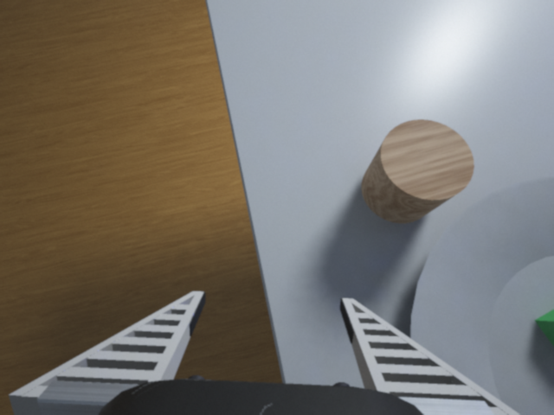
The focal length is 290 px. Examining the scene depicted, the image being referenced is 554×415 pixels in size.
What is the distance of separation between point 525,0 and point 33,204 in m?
1.251

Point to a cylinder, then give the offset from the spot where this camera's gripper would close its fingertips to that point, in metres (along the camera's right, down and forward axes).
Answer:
(416, 170), offset (0.088, -0.065, 0.047)

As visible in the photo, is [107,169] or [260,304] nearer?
[260,304]

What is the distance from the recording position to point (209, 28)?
1.167m

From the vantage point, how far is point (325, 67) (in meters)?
0.270

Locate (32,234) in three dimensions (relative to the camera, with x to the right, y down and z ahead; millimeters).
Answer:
(-773, 86, 909)

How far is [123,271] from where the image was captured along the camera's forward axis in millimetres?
860

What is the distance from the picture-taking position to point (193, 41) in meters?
1.147

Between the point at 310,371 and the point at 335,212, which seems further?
the point at 335,212

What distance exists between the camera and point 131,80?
109.5cm

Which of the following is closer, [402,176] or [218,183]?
[402,176]

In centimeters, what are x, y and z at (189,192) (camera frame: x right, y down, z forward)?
(-28.6, -4.9, 93.6)

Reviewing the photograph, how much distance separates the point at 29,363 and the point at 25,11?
1412mm

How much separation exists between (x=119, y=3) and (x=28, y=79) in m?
0.488

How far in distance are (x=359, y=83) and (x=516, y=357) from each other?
0.237 m

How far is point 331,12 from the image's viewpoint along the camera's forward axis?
293mm

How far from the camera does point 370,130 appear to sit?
24.6 centimetres

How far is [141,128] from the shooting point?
1024 millimetres
